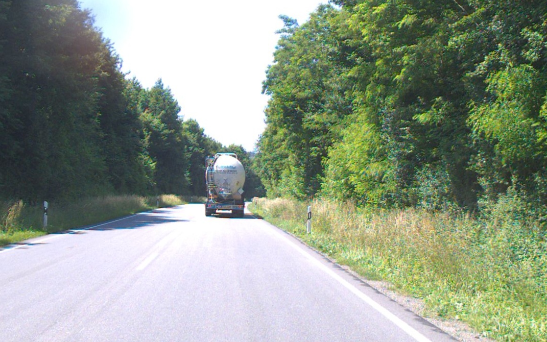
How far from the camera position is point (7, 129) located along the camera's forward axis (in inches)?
1664

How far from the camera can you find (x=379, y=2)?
24.6 meters

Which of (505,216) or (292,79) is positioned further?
(292,79)

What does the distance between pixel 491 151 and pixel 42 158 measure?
2842 cm

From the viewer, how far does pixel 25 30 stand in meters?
38.3

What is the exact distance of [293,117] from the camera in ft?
191

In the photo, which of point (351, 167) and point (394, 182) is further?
point (351, 167)

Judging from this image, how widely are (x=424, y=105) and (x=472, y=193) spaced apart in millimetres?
7652

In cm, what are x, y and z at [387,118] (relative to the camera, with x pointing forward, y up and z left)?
(3414, 204, -467)

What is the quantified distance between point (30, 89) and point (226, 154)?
520 inches

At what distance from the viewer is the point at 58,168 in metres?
49.7

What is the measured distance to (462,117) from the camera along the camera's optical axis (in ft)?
82.5

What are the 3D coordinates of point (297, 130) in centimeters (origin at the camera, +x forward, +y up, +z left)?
(5943, 274, -171)

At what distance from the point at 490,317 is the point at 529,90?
31.9 feet

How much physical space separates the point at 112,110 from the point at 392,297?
69.2 metres

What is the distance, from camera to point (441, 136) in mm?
28587

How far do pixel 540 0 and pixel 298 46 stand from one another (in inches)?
1576

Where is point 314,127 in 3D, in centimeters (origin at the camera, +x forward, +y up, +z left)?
(5485, 271, -270)

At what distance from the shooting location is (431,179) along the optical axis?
1097 inches

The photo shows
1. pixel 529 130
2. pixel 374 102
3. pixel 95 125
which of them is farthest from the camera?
pixel 95 125

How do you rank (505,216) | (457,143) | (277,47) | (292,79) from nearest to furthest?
(505,216) → (457,143) → (292,79) → (277,47)

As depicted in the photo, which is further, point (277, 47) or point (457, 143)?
point (277, 47)

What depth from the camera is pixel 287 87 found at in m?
59.7
